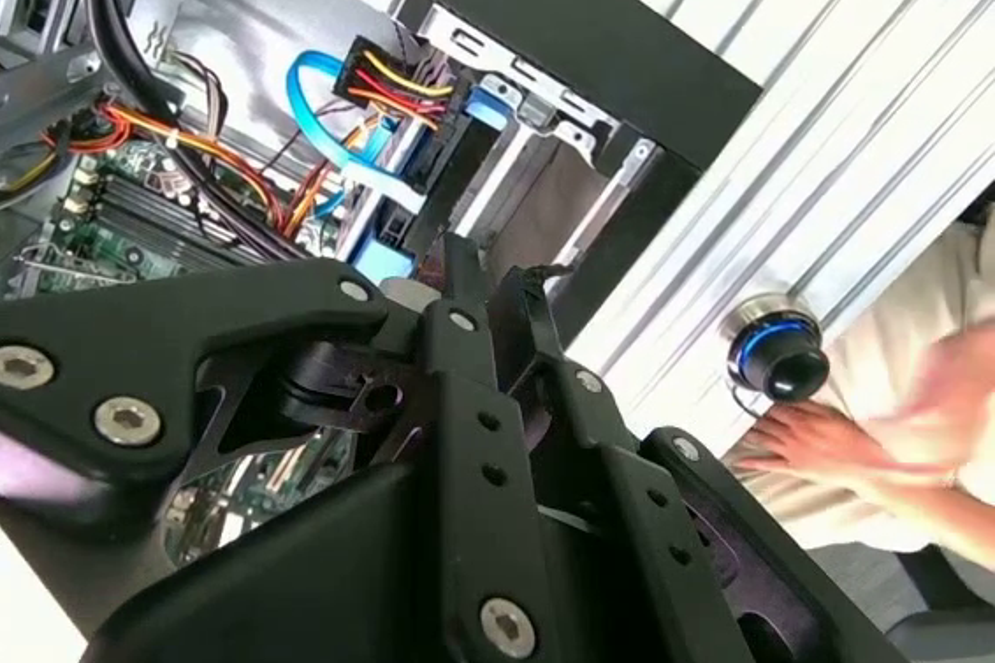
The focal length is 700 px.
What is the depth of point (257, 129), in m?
0.424
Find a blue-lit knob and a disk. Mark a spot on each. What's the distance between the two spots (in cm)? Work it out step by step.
Blue-lit knob: pixel (776, 356), depth: about 46.4 cm
Disk: pixel (459, 164), depth: about 28.5 cm
Offset in the image plane: about 23.6 cm
Depth offset = 46.4 - 28.5 = 17.9 cm
Total distance = sqrt(offset in the image plane^2 + depth offset^2) = sqrt(23.6^2 + 17.9^2) = 29.6 cm
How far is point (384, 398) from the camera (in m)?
0.117
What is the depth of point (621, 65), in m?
0.248
